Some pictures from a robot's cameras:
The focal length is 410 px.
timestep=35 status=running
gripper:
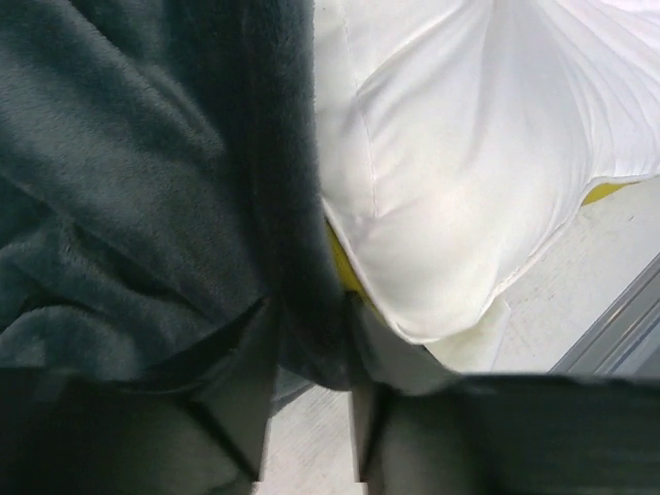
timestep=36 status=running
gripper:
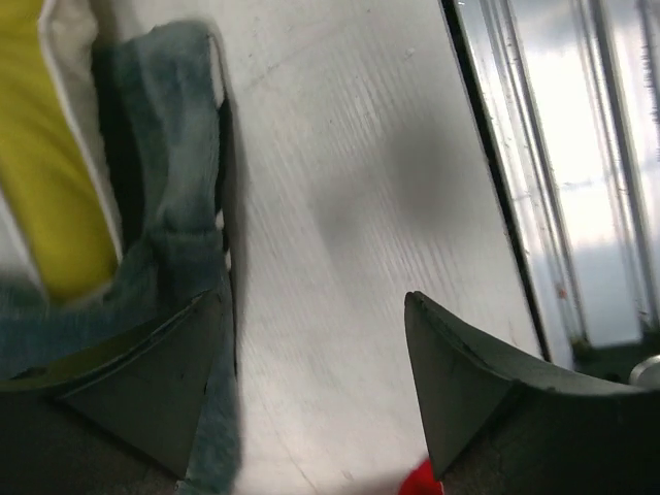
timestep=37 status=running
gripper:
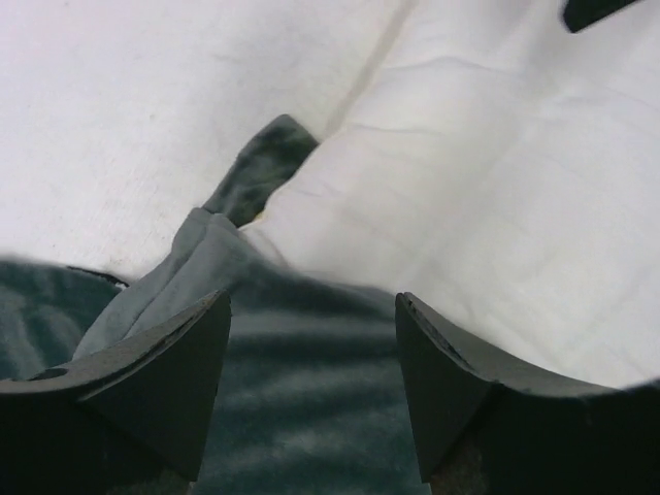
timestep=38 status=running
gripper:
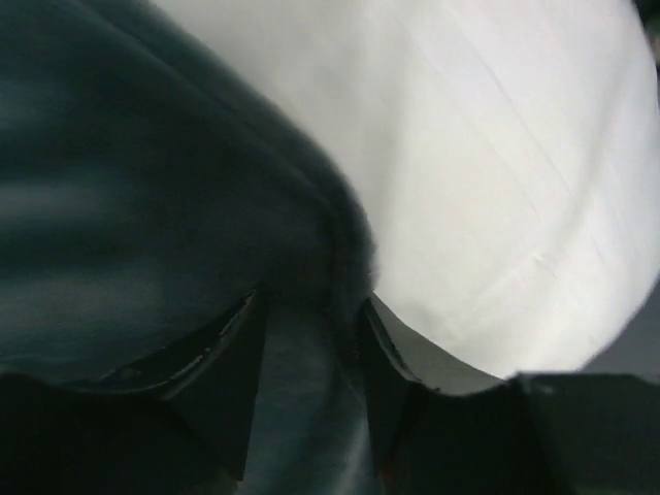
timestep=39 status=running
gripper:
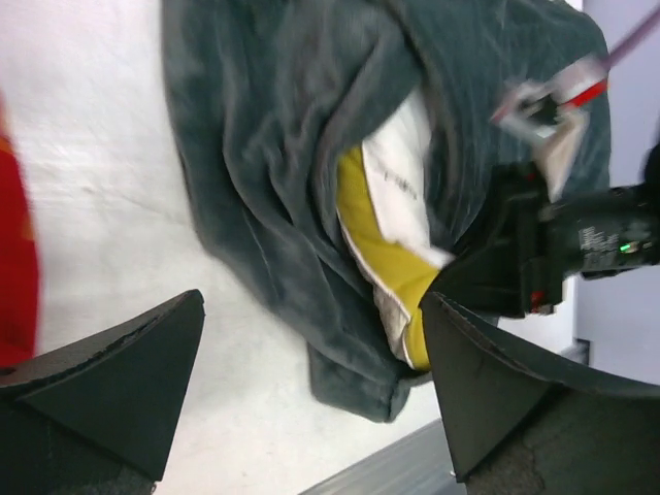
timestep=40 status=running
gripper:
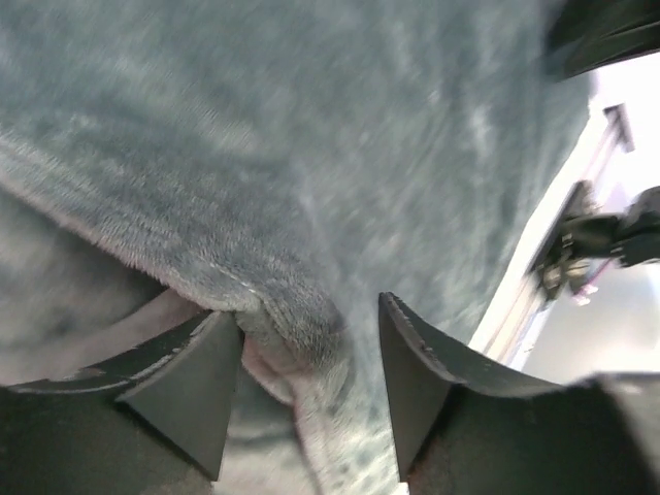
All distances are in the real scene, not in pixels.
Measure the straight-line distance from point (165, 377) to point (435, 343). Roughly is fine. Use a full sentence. In the real scene, point (165, 377) and point (435, 343) are separated by 6cm, point to point.
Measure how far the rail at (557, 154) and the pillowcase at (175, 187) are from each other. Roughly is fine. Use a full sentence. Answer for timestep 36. Measured in 3D, the distance from the rail at (557, 154) to the pillowcase at (175, 187) is 18cm.
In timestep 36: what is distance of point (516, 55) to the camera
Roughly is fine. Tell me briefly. In camera coordinates, point (516, 55) has a depth of 16cm.
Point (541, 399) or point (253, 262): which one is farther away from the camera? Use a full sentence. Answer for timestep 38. Out of point (541, 399) and point (253, 262), the one further from the camera is point (253, 262).
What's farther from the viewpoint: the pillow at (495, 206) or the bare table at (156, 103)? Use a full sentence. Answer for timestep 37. Of the pillow at (495, 206) and the bare table at (156, 103), the one with the larger depth is the bare table.
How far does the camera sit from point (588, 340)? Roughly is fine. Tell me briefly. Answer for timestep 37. In camera coordinates, point (588, 340) has a depth of 29cm.
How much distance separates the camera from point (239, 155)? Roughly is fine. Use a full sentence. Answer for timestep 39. Judging by eye, point (239, 155) is 29cm from the camera.
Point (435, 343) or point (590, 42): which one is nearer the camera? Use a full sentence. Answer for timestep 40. Checking point (435, 343) against point (590, 42), the one with less depth is point (435, 343).
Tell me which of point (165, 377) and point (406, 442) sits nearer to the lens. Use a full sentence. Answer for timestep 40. Out of point (165, 377) and point (406, 442), closest to the camera is point (165, 377).
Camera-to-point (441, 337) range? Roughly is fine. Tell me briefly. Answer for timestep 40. The camera is separated from point (441, 337) by 10cm.
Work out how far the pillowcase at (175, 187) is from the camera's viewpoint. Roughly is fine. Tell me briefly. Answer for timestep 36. The pillowcase at (175, 187) is at a depth of 21cm.
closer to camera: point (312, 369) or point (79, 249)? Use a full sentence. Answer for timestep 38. Of point (312, 369) and point (79, 249), the camera is closer to point (79, 249).
